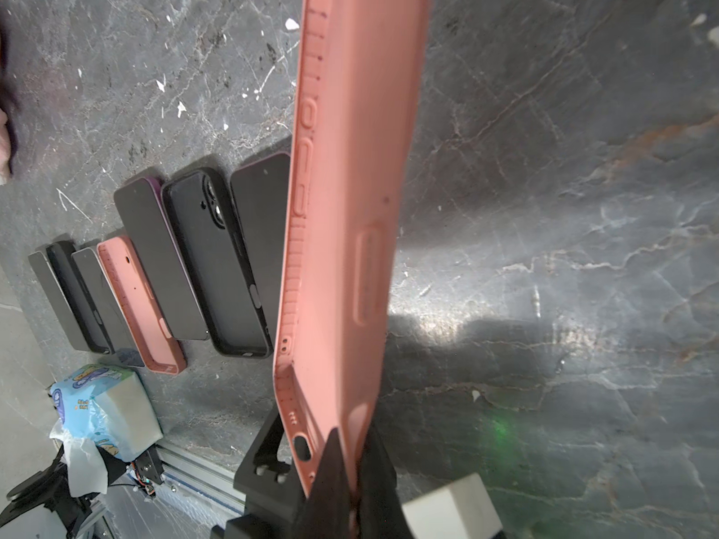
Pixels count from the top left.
What depth would a depth sensor at the camera report for the point at (254, 156)?
[A] 5.4cm
[B] 20.9cm
[C] 10.6cm
Answer: [B] 20.9cm
What depth would a depth sensor at the camera report for the point at (614, 500)?
[A] 31.6cm
[B] 9.2cm
[C] 17.0cm
Answer: [C] 17.0cm
What depth would a depth sensor at the camera report for the point at (93, 20)?
[A] 23.8cm
[B] 15.4cm
[C] 36.9cm
[D] 9.9cm
Answer: [A] 23.8cm
What depth would a depth sensor at the camera report for the point at (229, 22)?
[A] 39.1cm
[B] 18.6cm
[C] 82.1cm
Answer: [B] 18.6cm
What depth would a depth sensor at the camera report for the point at (253, 219)?
[A] 22.5cm
[B] 13.2cm
Answer: [A] 22.5cm
What depth would a depth sensor at the camera report for the point at (466, 164)?
[A] 85.5cm
[B] 15.3cm
[C] 27.1cm
[D] 48.2cm
Answer: [B] 15.3cm
Looking at this photo, what's the depth of the point at (229, 383)?
[A] 61.4cm
[B] 43.5cm
[C] 21.9cm
[D] 30.9cm
Answer: [D] 30.9cm
